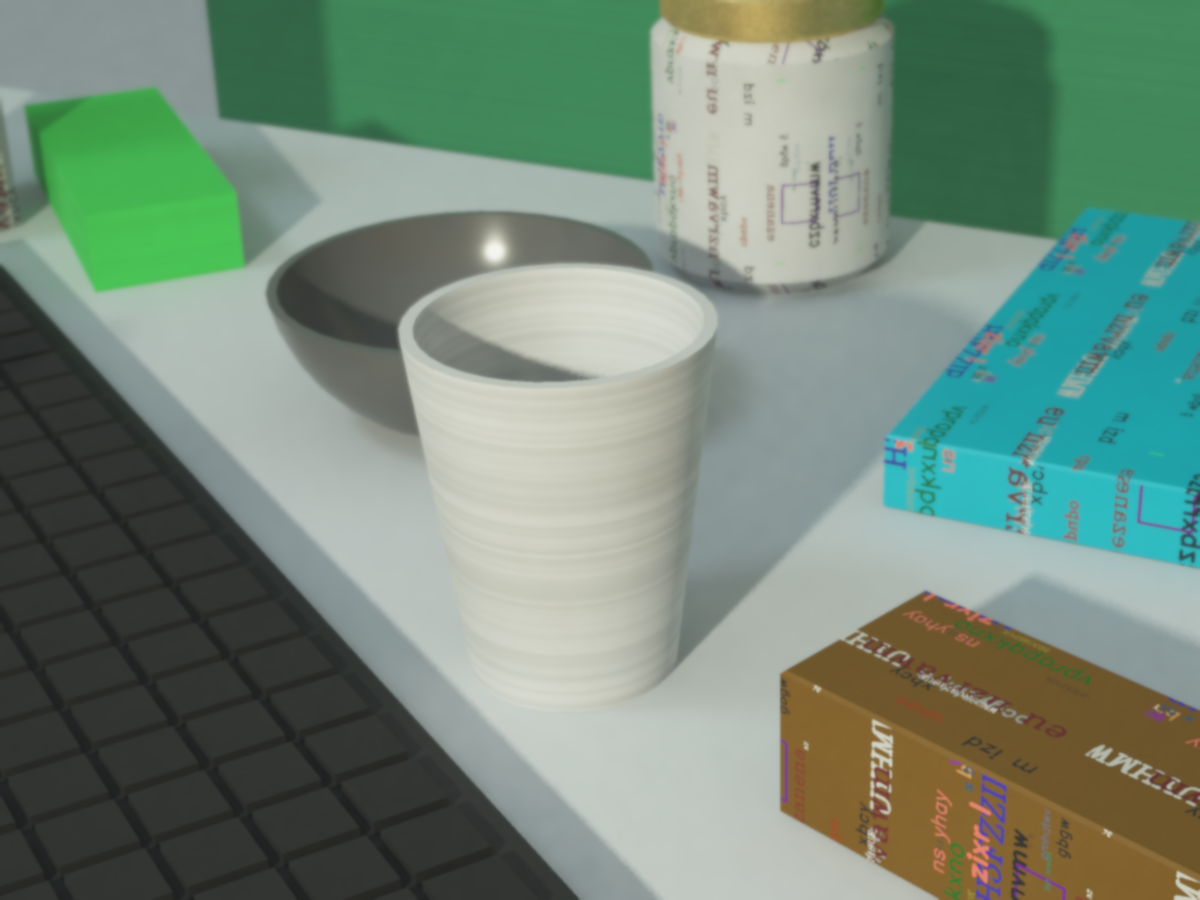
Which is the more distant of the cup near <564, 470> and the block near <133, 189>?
The block.
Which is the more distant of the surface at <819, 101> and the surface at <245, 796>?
The surface at <819, 101>.
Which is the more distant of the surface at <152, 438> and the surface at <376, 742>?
The surface at <152, 438>.
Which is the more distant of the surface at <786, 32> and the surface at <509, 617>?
The surface at <786, 32>.
